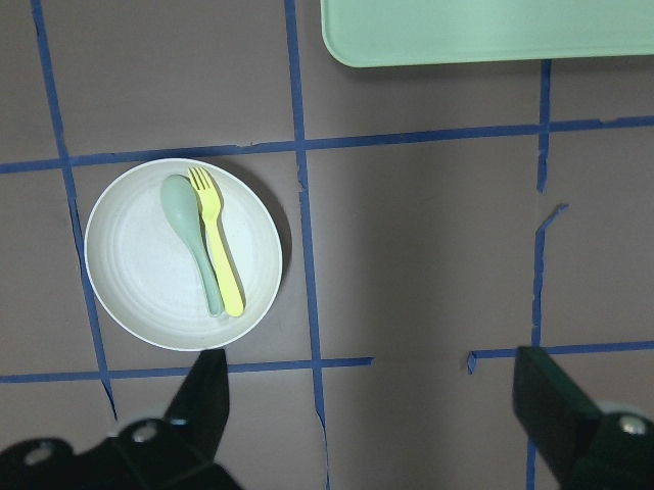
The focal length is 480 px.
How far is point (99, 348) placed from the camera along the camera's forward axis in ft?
1.74

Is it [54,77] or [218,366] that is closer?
[218,366]

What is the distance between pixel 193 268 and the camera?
507 millimetres

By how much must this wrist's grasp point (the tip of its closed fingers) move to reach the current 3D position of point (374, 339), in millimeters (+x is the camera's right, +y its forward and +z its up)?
(31, 361, -66)

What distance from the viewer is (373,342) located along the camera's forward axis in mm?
521

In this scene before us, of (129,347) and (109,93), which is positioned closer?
(109,93)

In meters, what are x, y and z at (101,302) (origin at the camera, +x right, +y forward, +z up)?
(-0.239, 0.489, -0.061)

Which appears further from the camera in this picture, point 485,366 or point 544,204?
point 485,366

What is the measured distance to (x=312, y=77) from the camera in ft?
1.51

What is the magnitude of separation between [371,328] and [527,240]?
18.7cm

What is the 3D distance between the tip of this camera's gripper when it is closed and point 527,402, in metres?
0.05

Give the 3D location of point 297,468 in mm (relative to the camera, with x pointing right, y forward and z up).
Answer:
(-44, 558, -263)

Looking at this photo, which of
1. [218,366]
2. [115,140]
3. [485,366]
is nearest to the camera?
[218,366]

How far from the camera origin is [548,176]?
0.48 m

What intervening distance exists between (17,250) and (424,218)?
1.415 feet

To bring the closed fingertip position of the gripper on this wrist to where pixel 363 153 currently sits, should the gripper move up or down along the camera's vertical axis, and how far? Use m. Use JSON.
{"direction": "up", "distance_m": 0.128}

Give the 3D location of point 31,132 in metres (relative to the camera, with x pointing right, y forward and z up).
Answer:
(-0.305, 0.478, 0.112)

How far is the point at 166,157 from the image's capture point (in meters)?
0.48

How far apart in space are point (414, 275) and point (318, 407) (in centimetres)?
18.8

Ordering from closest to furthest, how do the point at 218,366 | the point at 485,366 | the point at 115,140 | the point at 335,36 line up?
the point at 218,366 < the point at 335,36 < the point at 115,140 < the point at 485,366

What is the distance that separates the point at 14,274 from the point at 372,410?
419 millimetres

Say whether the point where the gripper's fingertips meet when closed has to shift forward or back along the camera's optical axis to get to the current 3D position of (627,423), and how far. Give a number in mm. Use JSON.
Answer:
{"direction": "back", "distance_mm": 61}

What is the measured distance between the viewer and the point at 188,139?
0.48 meters

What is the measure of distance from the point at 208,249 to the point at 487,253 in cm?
29.0

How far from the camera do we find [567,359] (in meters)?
0.52

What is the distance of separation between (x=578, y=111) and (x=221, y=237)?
0.38 m

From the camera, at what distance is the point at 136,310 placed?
50.9 centimetres
